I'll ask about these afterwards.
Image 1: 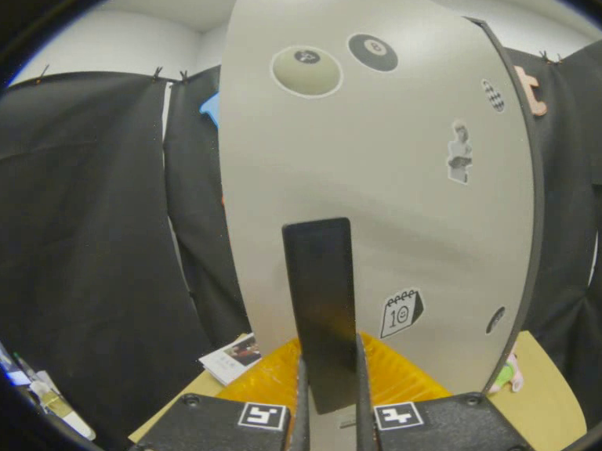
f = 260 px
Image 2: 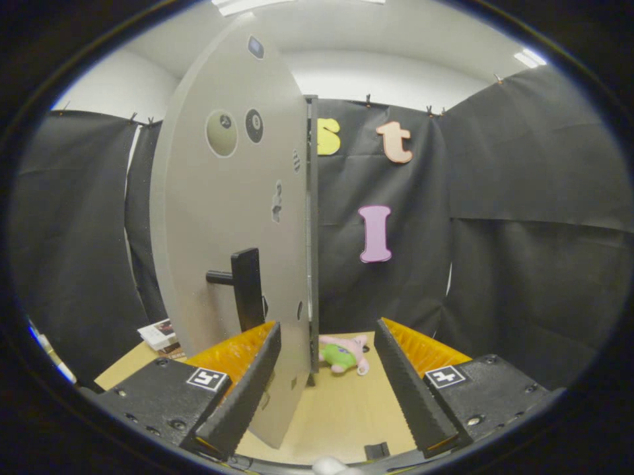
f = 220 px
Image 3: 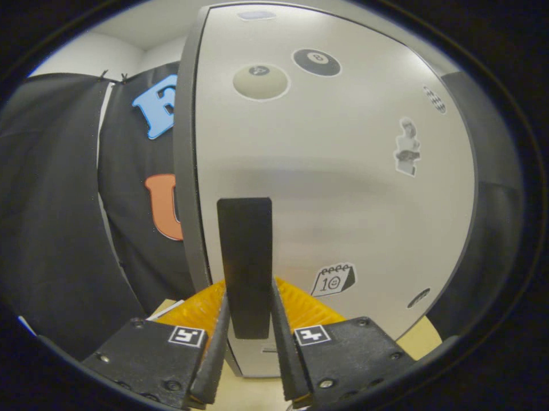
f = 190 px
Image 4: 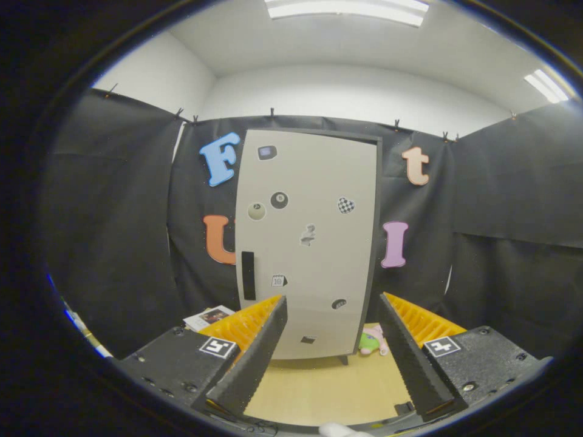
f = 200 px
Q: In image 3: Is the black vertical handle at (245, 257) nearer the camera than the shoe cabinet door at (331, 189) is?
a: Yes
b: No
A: a: Yes
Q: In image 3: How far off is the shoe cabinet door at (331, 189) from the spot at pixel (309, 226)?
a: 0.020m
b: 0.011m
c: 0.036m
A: c: 0.036m
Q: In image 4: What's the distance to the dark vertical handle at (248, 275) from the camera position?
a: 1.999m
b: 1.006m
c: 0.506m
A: c: 0.506m
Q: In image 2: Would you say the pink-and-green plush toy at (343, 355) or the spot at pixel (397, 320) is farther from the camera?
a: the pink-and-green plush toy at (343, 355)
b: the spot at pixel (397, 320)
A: b: the spot at pixel (397, 320)
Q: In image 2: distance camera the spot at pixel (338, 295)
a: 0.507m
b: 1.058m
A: b: 1.058m
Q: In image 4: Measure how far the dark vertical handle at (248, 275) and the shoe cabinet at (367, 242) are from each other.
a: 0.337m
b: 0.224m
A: a: 0.337m
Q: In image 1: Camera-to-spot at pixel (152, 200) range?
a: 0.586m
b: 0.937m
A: b: 0.937m
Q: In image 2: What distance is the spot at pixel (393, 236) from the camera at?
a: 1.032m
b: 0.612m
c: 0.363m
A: a: 1.032m
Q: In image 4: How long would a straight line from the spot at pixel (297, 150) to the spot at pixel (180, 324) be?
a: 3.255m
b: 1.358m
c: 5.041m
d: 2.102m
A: b: 1.358m
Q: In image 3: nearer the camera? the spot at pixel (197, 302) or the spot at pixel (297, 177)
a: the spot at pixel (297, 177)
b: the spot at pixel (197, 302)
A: b: the spot at pixel (197, 302)
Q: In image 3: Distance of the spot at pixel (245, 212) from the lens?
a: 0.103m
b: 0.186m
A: a: 0.103m
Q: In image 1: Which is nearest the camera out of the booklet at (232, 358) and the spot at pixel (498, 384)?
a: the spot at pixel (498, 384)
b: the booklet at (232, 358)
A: a: the spot at pixel (498, 384)
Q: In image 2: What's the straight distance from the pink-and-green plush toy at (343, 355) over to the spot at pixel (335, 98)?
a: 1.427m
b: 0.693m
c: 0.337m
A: a: 1.427m
